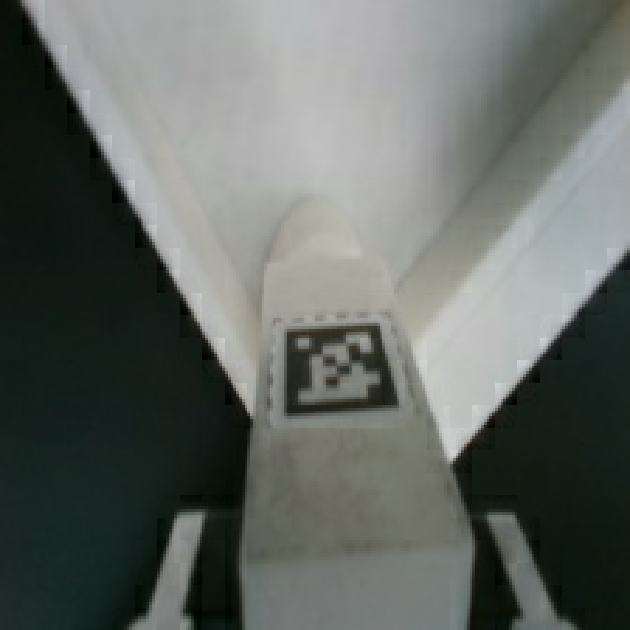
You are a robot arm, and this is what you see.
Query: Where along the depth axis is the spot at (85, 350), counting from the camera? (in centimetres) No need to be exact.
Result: 15 cm
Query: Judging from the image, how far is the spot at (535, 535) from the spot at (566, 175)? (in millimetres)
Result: 98 mm
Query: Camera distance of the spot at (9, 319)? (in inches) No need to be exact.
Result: 6 in
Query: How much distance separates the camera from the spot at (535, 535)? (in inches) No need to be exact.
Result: 7 in
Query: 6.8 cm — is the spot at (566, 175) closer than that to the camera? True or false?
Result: false
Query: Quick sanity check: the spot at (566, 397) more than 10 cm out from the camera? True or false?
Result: true
